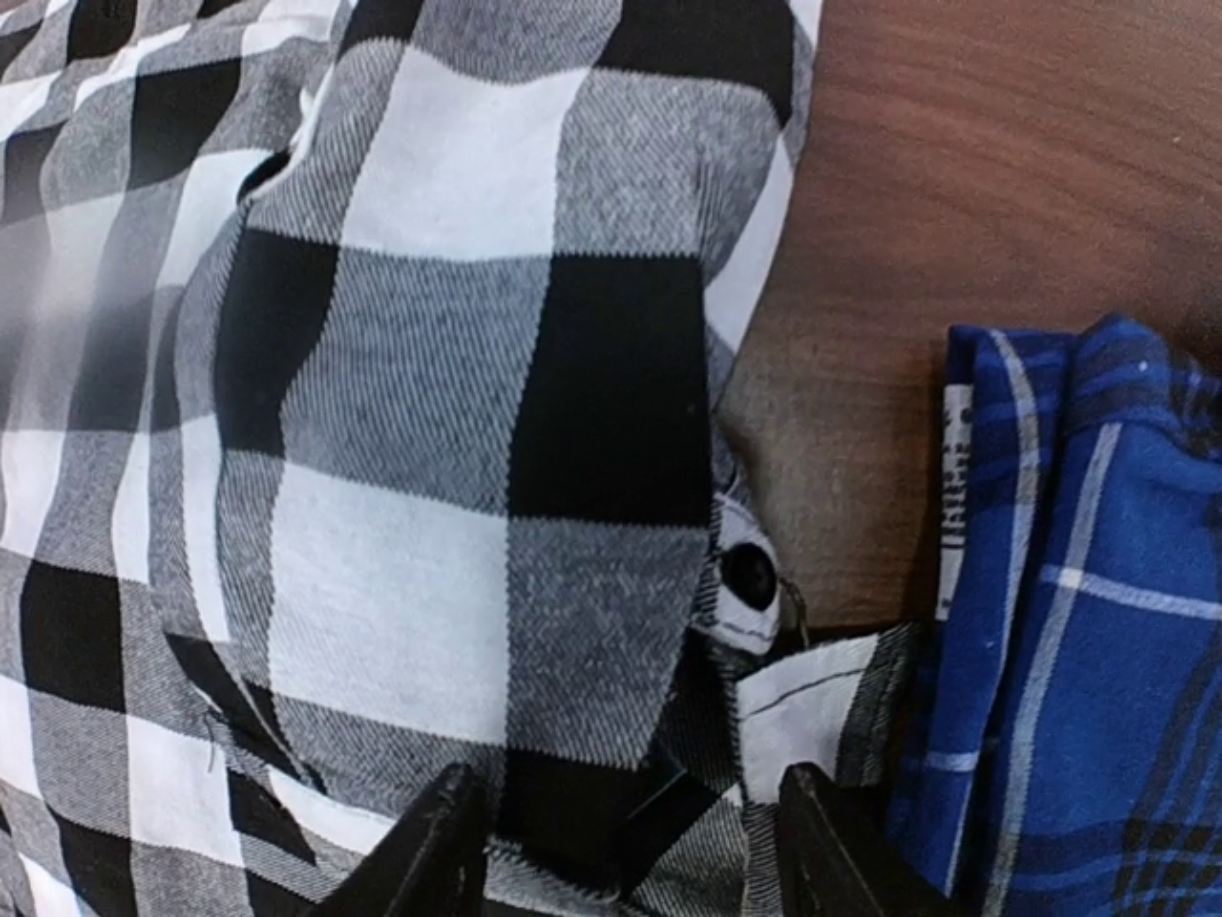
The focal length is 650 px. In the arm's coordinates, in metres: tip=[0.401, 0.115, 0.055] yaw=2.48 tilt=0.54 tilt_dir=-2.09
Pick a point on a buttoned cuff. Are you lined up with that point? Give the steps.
Buttoned cuff: pixel (749, 574)
Going straight down, the gripper lands at: (631, 801)
Error right in the image ≈ 0.019 m
Error up in the image ≈ 0.035 m
Image right, in the arm's axes = (cos(yaw), sin(yaw)) = (cos(2.48), sin(2.48)) = (-0.789, 0.614)
Image up, in the arm's axes = (-sin(yaw), cos(yaw)) = (-0.614, -0.789)
Move = error right × image right + error up × image up = 0.019 × (-0.789, 0.614) + 0.035 × (-0.614, -0.789) = (-0.036, -0.016) m
Target = tip + move = (0.401, 0.115) + (-0.036, -0.016) = (0.365, 0.099) m
Distance to move = √((-0.036)² + (-0.016)²) = 0.039 m
Lined up (within 0.02 m)? 0.039 ≥ 0.02, so no
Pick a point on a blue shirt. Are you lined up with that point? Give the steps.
Blue shirt: pixel (1079, 650)
Going straight down, the gripper lands at: (631, 801)
Error right in the image ≈ 0.074 m
Error up in the image ≈ 0.020 m
Image right, in the arm's axes = (cos(yaw), sin(yaw)) = (cos(2.48), sin(2.48)) = (-0.789, 0.614)
Image up, in the arm's axes = (-sin(yaw), cos(yaw)) = (-0.614, -0.789)
Move = error right × image right + error up × image up = 0.074 × (-0.789, 0.614) + 0.020 × (-0.614, -0.789) = (-0.071, 0.030) m
Target = tip + move = (0.401, 0.115) + (-0.071, 0.030) = (0.330, 0.145) m
Distance to move = √((-0.071)² + 0.030²) = 0.077 m
Lined up (within 0.02 m)? 0.077 ≥ 0.02, so no
